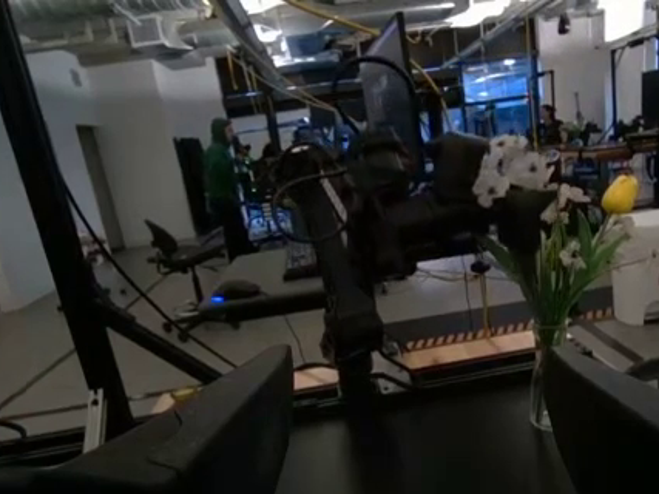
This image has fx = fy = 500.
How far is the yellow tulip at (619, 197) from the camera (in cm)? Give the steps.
Physical size ≈ 4.7 cm
Opposite edges: (614, 213), (627, 175)
Size in the image = √((627 - 614)² + (213 - 175)²) = 40 px
Depth = focal length · physical size / size in the image = 500 · 4.7 / 40 = 58.8 cm
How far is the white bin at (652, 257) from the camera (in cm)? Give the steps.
Physical size ≈ 66.6 cm
Opposite edges: (641, 324), (658, 210)
Size in the image = √((658 - 641)² + (324 - 210)²) = 115 px
Depth = focal length · physical size / size in the image = 500 · 66.6 / 115 = 289.6 cm
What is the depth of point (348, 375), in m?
0.77
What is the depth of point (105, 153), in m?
5.59
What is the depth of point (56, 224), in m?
0.66
